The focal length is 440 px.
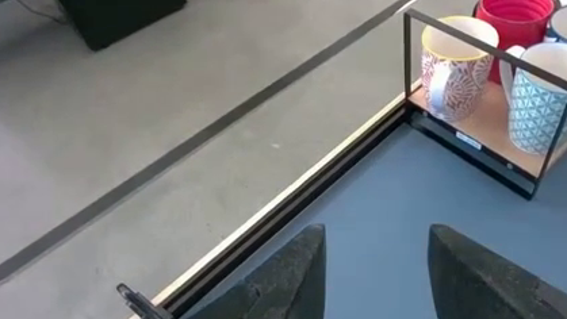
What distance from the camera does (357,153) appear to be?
0.587m

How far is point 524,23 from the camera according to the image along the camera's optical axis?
47.4 cm

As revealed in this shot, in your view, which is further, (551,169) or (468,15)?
(468,15)

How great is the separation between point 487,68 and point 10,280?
1.769 metres

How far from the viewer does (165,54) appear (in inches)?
95.86

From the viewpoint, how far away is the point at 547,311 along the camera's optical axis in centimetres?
5.9

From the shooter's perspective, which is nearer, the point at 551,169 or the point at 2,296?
the point at 551,169

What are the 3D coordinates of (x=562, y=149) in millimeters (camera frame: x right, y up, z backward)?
(328, 12, -479)

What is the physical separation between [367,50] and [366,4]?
430mm

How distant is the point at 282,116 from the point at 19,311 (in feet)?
3.878

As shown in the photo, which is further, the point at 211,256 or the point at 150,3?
the point at 150,3

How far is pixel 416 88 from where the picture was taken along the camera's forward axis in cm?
58.9

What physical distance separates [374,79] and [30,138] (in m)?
1.617

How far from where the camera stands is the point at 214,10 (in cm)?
265.2

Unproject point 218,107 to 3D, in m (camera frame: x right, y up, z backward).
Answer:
(-0.289, 0.238, -2.070)

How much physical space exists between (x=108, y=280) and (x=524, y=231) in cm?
143.6

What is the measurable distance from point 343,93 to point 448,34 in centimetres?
150.9

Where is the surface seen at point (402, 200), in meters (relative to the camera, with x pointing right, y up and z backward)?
(0.150, -0.052, -0.537)

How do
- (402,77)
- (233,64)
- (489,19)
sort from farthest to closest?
(233,64) → (402,77) → (489,19)

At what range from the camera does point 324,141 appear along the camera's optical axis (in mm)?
1796

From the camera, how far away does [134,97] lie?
2232mm

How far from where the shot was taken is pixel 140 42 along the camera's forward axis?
8.362ft

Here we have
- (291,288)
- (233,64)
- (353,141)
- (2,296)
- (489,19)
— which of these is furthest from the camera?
(233,64)
